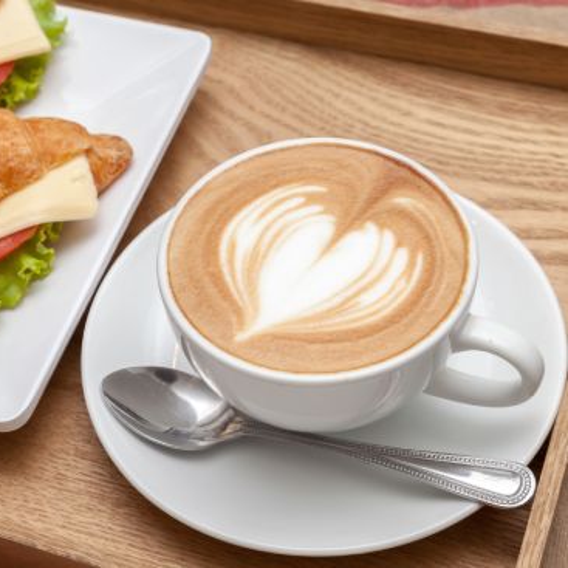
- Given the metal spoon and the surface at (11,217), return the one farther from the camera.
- The surface at (11,217) lies farther out.
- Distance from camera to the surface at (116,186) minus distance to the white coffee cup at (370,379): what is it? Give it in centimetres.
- Depth difference is 14 cm.
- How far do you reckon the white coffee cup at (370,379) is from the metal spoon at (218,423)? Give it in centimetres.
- I get 6 cm.
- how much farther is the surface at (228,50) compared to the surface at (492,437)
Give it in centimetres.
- The surface at (228,50) is farther by 17 cm.
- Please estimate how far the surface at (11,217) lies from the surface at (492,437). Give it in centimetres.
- I get 19 cm.
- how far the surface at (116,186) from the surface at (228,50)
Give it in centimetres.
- About 9 cm, straight-line.
